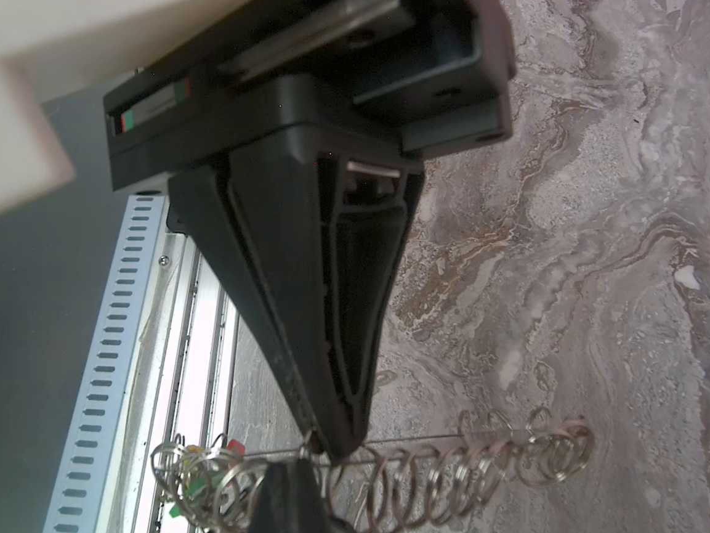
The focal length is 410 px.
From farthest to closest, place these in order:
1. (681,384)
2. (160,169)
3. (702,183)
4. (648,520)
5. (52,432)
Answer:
(702,183), (681,384), (648,520), (52,432), (160,169)

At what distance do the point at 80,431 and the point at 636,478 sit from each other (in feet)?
1.378

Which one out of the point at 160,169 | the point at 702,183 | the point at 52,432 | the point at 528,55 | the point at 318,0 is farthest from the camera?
the point at 528,55

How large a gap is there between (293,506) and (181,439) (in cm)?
28.7

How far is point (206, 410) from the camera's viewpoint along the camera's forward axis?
33.0cm

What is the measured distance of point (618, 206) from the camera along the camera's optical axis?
43.7cm

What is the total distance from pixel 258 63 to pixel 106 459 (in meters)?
0.336

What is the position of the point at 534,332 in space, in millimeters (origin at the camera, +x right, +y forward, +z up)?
(144, 380, -50)

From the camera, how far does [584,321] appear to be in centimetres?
38.7

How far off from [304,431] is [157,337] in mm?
284

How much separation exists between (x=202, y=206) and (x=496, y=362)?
31.9cm

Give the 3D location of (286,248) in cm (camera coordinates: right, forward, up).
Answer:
(-1.6, 9.1, 0.4)

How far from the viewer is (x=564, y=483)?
0.336 meters

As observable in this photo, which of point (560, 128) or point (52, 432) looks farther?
point (560, 128)

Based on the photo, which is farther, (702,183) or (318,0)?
(702,183)

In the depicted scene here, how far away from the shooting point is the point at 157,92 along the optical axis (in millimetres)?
100

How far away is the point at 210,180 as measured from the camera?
94mm

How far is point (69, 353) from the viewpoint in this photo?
0.333 m

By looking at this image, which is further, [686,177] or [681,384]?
[686,177]

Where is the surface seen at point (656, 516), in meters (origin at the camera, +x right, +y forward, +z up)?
(0.202, 0.333, -0.160)

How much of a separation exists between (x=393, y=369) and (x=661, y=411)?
0.199 meters

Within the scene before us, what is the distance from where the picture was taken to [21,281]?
354mm

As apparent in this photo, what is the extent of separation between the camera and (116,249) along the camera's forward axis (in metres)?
0.377
